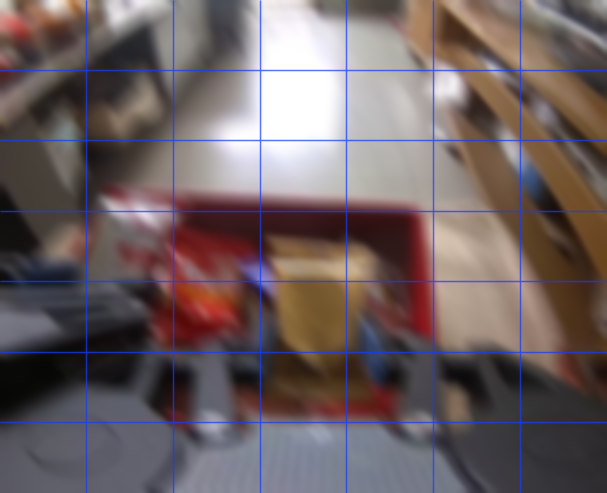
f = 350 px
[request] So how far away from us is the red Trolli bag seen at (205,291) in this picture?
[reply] That's 0.249 m.
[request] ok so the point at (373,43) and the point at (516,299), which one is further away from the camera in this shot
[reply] That's the point at (373,43).
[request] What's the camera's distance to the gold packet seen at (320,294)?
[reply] About 0.141 m from the camera.
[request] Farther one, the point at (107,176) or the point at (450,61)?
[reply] The point at (450,61), it's more distant.
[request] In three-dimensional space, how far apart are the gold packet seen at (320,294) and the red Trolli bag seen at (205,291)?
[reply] Close to 0.134 m.
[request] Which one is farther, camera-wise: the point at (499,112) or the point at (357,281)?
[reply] The point at (499,112) is further.
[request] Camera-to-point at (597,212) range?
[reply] Somewhere near 0.316 m.
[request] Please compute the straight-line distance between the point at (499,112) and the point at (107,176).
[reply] That's roughly 0.817 m.
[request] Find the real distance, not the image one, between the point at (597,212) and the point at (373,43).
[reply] I get 1.612 m.
